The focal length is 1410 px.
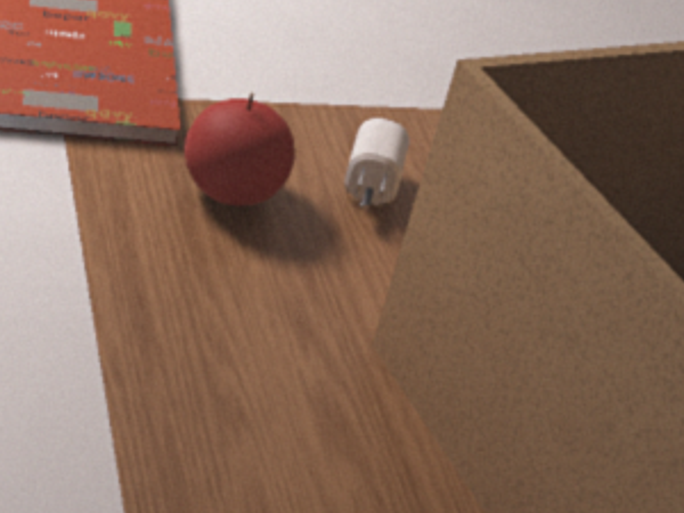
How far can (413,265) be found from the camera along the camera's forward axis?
2.198 feet

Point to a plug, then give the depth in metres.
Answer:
(377, 163), 0.791 metres

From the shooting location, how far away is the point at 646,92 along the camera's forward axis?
675 millimetres

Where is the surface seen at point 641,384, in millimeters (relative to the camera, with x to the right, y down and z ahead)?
(112, 48, 536)

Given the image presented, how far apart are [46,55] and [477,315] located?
1.154 feet

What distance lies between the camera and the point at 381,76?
93.0 cm

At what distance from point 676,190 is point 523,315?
0.180 meters

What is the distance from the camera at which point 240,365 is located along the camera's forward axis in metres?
0.684

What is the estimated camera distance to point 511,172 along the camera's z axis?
59.0cm

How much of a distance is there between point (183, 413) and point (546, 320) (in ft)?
0.580

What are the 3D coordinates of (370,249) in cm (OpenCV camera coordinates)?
(1.6, -0.4, 77.9)

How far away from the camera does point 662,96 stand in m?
0.682

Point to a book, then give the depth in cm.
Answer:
(35, 30), 86.0 cm

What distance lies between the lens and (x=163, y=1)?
0.922m

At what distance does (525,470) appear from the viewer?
611 mm
